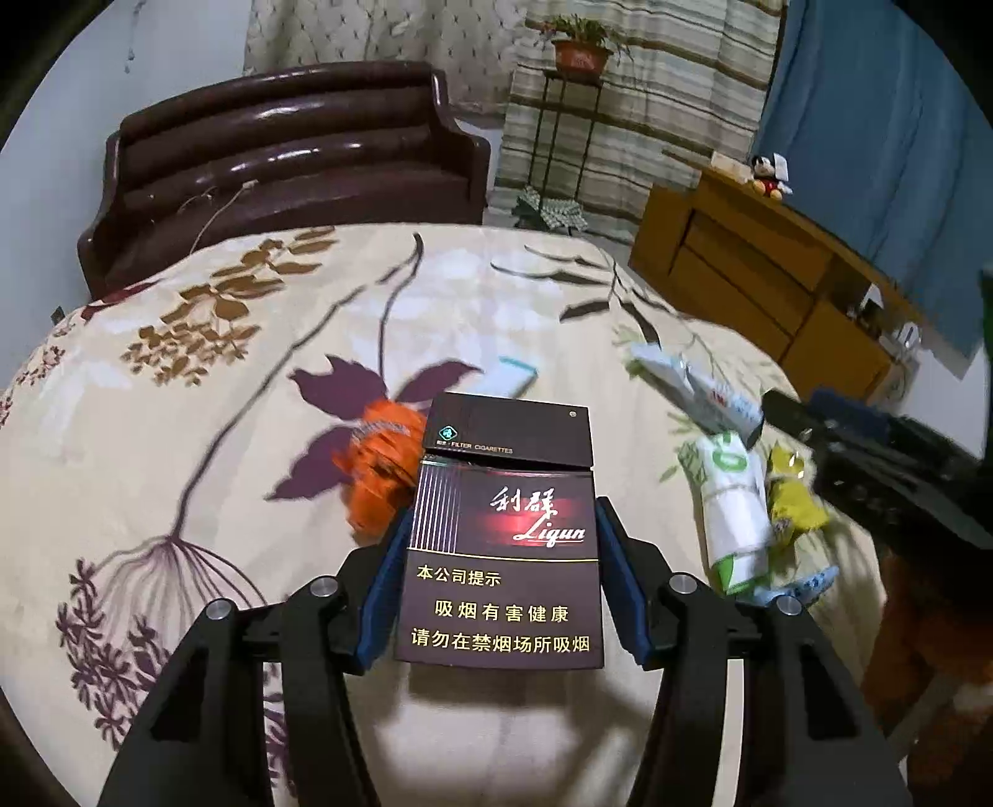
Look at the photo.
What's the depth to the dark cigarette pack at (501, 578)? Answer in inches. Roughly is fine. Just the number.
4

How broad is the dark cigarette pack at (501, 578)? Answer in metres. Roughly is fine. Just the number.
0.05

